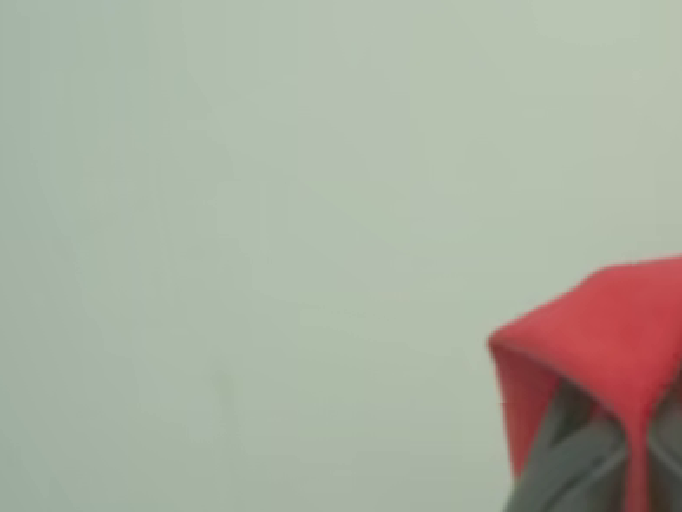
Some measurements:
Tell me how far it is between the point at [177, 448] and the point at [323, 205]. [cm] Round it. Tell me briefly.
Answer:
~18 centimetres
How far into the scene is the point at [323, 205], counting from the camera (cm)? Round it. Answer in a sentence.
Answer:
It's about 59 centimetres away.
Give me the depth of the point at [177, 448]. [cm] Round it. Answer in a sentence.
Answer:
It's 58 centimetres away.
